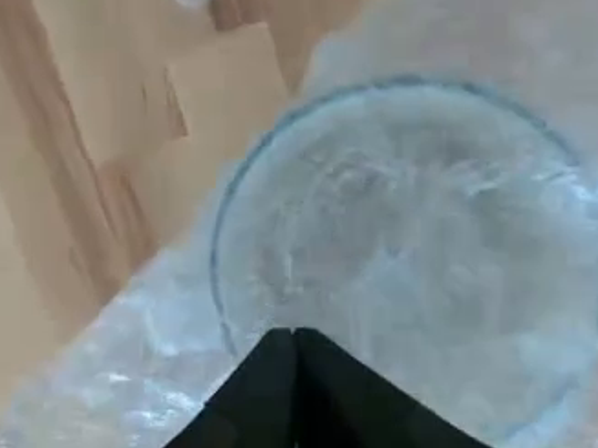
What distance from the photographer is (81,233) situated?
0.245m

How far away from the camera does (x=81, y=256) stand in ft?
0.809

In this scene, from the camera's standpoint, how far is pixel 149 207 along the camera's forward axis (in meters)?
0.242

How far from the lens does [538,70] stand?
0.225 m

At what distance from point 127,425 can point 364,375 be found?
201 millimetres

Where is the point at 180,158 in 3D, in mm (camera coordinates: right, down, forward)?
(-48, -27, 239)

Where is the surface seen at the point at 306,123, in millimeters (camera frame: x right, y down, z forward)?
(2, -39, 233)

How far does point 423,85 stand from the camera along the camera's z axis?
0.228m

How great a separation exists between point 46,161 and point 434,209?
160 millimetres

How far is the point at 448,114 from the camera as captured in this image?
0.229 m

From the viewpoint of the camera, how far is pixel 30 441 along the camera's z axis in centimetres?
25.7

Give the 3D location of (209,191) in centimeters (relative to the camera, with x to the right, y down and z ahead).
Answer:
(-3.7, -1.3, 23.9)

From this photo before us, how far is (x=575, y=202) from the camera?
228 mm

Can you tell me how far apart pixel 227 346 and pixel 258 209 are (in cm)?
5.9

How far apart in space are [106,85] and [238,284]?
0.319 feet

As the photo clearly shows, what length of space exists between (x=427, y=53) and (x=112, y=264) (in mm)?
150

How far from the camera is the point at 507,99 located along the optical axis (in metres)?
0.227

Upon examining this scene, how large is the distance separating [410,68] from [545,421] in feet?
0.478
